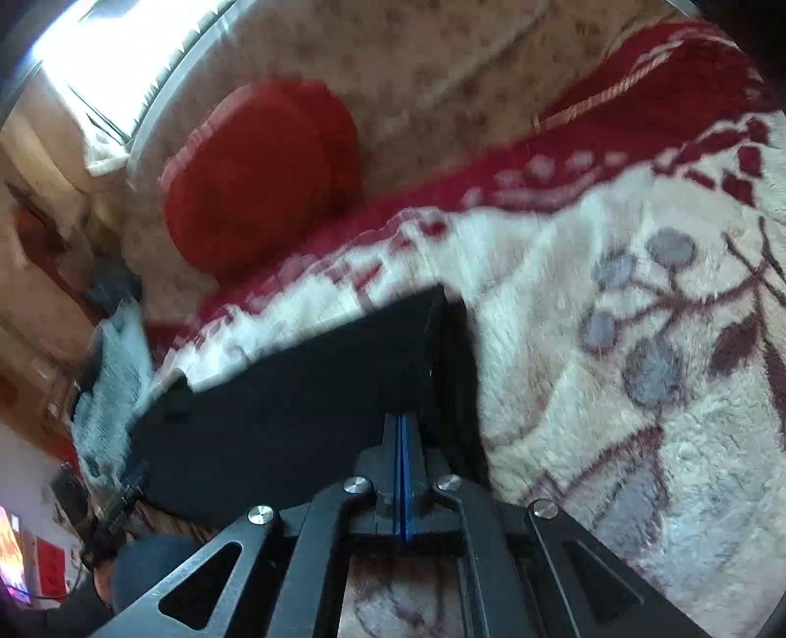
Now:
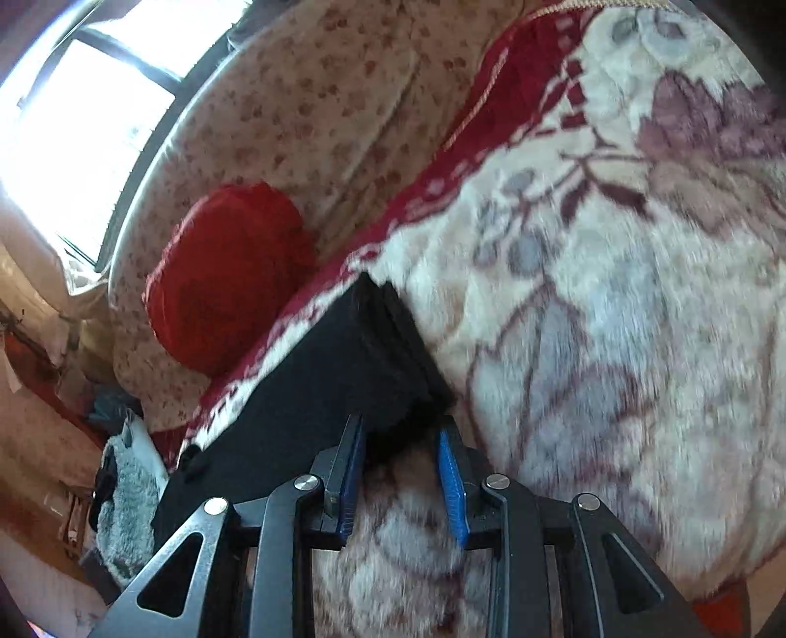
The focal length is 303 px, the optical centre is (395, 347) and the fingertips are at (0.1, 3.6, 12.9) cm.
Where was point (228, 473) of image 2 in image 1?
[217, 433]
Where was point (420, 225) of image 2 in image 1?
[514, 220]
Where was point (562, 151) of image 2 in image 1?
[727, 235]
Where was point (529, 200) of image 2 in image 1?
[684, 297]
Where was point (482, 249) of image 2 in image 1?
[595, 317]
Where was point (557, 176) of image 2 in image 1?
[725, 282]
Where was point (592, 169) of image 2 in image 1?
[763, 304]
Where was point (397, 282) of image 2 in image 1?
[468, 291]
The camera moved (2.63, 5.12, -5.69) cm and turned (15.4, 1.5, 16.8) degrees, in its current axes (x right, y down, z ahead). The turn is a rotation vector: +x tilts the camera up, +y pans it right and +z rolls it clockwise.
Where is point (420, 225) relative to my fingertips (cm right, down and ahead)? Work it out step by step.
In image 1: (514, 220)
Lens distortion: too large to triangulate
Depth ~ 22.8 cm
Right of the camera ~ 2.0 cm
Down from the camera ~ -9.8 cm
From the fingertips = (right, down, depth) - fingertips = (2.0, -9.8, 22.8) - (0.1, 3.6, 12.9) = (1.9, -13.4, 9.9) cm
Would the fingertips close on that exact spot? no
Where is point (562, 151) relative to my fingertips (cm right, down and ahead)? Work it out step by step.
In image 1: (727, 235)
Lens distortion: too large to triangulate
Depth ~ 14.2 cm
Right of the camera ~ 10.7 cm
Down from the camera ~ -12.6 cm
From the fingertips = (right, down, depth) - fingertips = (10.7, -12.6, 14.2) - (0.1, 3.6, 12.9) = (10.6, -16.2, 1.3) cm
Would the fingertips close on that exact spot? no
